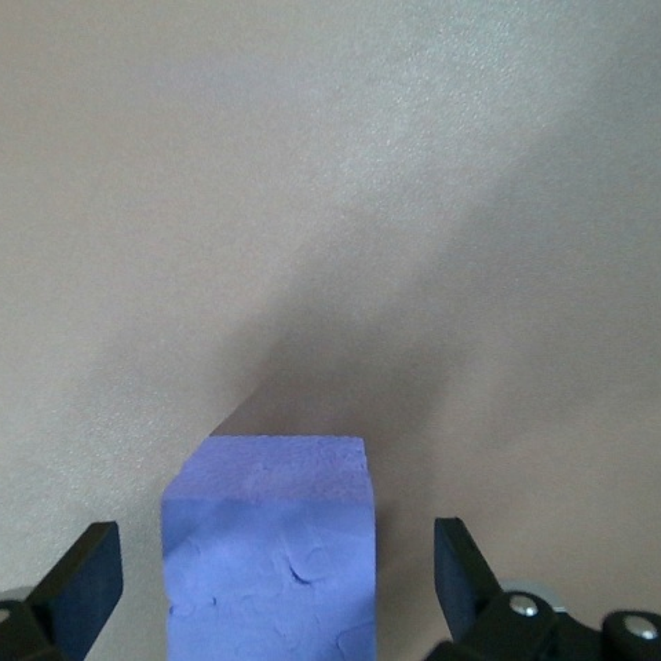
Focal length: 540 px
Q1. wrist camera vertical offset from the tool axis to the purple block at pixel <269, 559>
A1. Go 0.3 centimeters down.

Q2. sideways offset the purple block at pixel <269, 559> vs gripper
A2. Around 0.2 centimeters to the left.

